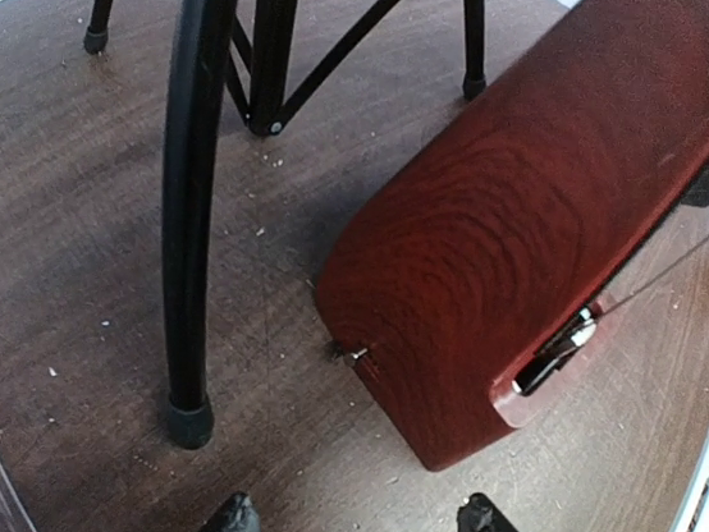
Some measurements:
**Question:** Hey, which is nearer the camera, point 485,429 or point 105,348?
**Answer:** Point 485,429.

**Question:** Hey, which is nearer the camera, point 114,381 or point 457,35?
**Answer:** Point 114,381.

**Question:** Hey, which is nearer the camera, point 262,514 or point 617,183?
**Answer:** Point 617,183.

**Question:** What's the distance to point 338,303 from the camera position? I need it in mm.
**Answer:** 184 mm.

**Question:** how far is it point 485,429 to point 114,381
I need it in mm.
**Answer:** 149 mm.

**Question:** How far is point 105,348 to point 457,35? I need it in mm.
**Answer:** 387 mm.

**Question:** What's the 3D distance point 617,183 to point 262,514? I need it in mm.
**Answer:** 166 mm.

